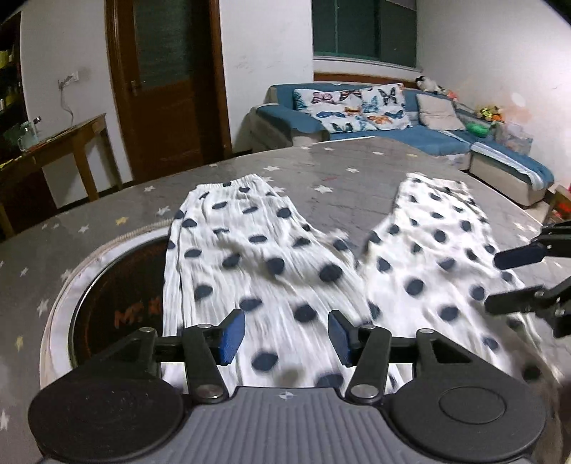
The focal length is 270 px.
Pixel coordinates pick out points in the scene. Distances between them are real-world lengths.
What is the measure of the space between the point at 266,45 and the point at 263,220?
207.5 cm

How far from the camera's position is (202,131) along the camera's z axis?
2.075 metres

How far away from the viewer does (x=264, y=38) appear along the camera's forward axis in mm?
1590

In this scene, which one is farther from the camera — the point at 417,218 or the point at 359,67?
the point at 359,67

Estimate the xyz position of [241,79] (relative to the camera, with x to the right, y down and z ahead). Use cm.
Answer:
(-35.4, -136.1, 175.4)

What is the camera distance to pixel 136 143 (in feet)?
5.836

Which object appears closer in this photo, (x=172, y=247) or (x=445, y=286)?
(x=445, y=286)

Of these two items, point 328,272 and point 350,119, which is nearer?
point 328,272

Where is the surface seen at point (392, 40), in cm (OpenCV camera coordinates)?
(136.2, -272.9, 239.6)

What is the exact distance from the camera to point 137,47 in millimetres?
1406

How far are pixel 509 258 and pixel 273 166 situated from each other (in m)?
0.410

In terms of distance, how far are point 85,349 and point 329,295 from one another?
0.778 feet

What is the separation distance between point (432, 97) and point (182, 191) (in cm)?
290.5

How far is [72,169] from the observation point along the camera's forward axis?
1.545 metres

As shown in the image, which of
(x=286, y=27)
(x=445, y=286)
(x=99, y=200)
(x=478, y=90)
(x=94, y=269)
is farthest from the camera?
(x=478, y=90)

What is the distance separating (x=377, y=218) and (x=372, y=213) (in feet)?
0.040

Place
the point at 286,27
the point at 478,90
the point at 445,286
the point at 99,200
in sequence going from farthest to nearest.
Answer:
the point at 478,90
the point at 286,27
the point at 99,200
the point at 445,286

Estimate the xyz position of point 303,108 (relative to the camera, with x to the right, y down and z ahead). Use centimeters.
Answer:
(12.9, -111.4, 184.4)

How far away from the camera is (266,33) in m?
1.565

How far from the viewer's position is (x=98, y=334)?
20.4 centimetres

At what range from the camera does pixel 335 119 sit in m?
1.841

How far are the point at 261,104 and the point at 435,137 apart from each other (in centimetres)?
153.0

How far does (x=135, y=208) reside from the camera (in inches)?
15.22
